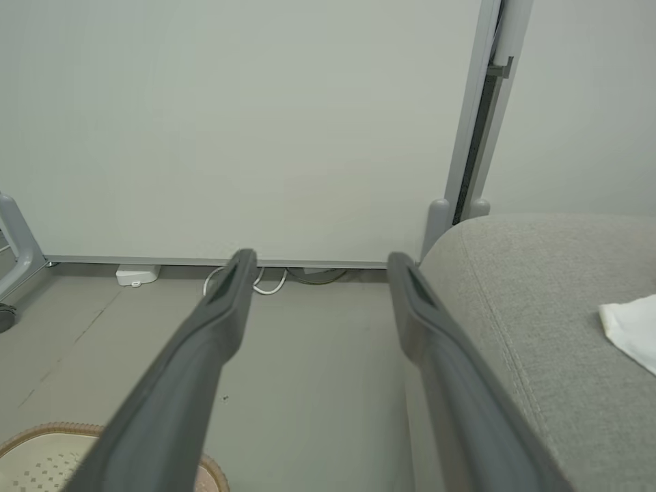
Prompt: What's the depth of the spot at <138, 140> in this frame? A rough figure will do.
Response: 25 in

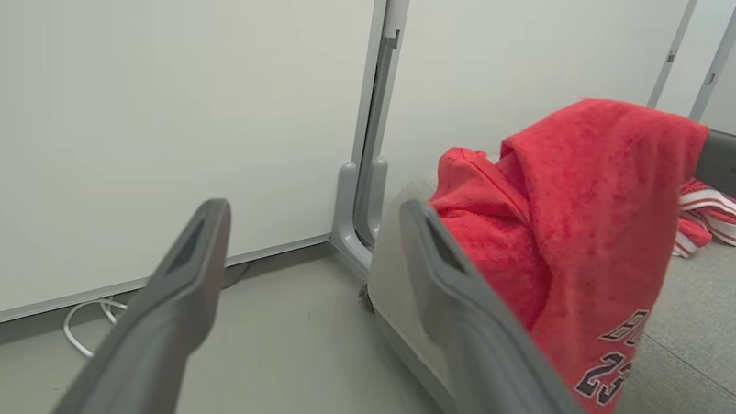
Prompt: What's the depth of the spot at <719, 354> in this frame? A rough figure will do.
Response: 15 in

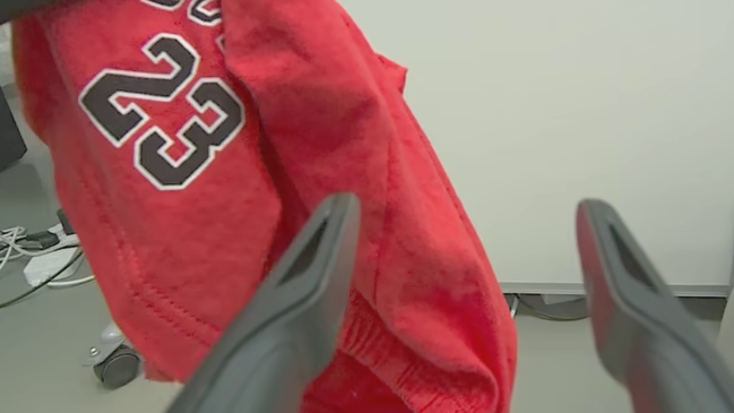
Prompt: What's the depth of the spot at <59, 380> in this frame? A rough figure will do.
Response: 39 in

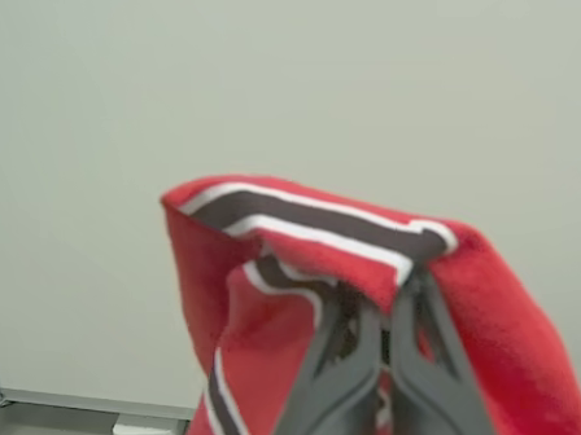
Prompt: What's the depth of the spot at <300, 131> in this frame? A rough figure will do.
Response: 28 in

